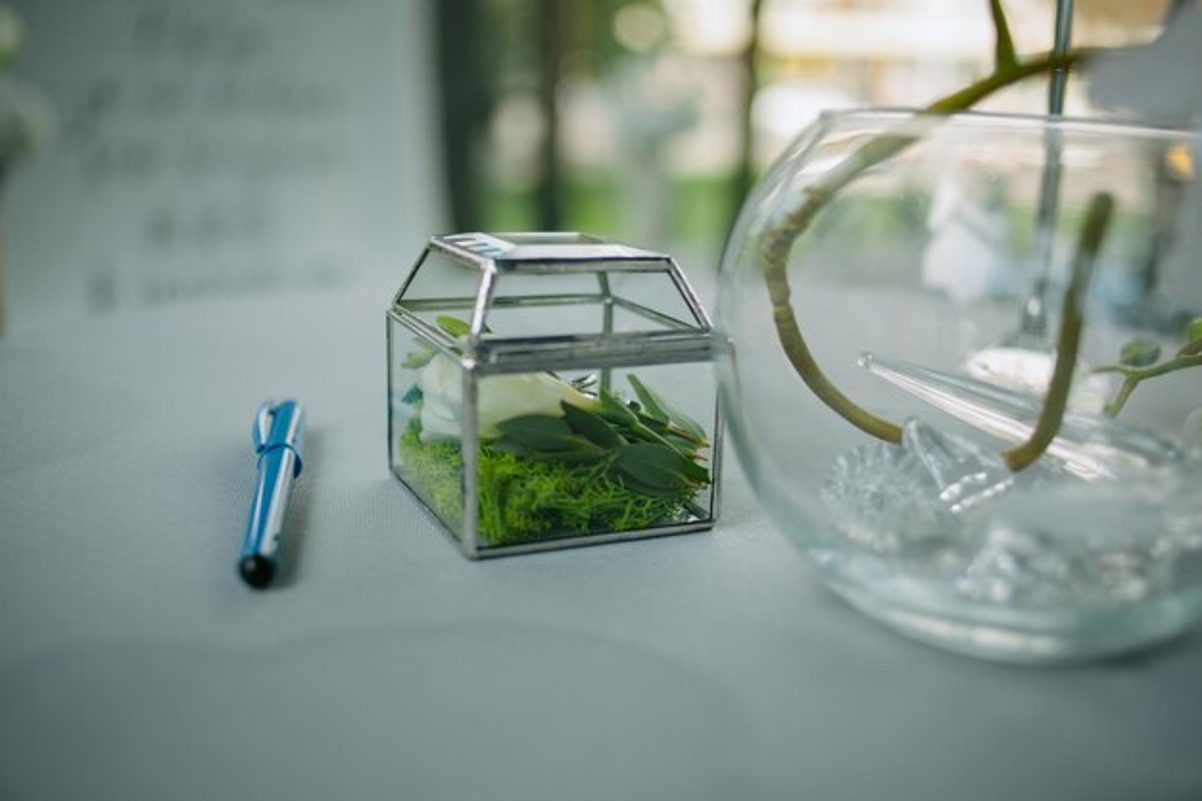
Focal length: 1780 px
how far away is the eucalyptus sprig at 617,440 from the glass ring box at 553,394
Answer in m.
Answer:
My estimate is 0.029 m.
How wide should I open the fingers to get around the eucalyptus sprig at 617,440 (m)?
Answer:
About 0.037 m across.
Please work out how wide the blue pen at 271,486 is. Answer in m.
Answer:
I'd say 0.013 m.
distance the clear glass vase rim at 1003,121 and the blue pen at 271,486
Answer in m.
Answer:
About 0.293 m.
